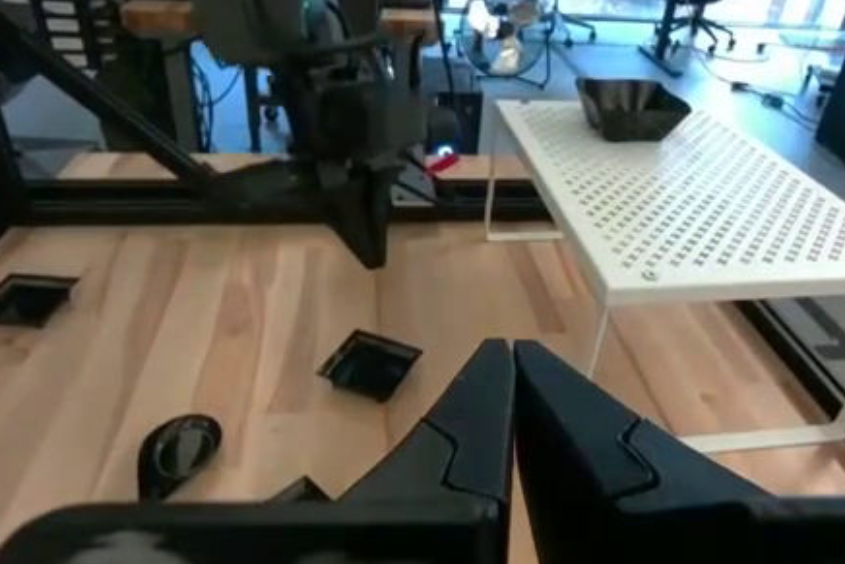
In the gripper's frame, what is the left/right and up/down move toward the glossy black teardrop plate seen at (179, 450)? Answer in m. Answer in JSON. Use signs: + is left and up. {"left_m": 0.201, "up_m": -0.205}
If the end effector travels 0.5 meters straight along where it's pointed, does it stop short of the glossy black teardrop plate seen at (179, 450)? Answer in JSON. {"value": false}
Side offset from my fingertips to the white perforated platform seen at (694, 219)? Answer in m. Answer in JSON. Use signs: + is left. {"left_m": -0.146}
